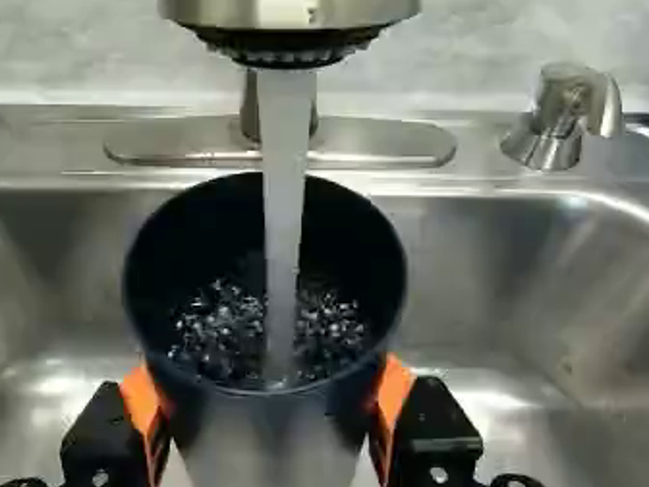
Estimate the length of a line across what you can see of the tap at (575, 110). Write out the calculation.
True size ~ 7.4 cm
Edges: (542, 171), (596, 73)
Size in pixels = sqrt((596 - 542)**2 + (171 - 73)**2) = 112 px
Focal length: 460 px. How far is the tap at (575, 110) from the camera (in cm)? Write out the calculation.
Distance = focal length * true size / size in pixels = 460 * 7.4 / 112 = 30.4 cm
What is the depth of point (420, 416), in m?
0.132
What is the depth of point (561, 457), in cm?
37.6
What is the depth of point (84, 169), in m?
0.337
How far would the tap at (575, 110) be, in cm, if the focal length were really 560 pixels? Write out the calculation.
Distance = focal length * true size / size in pixels = 560 * 7.4 / 112 = 37.0 cm
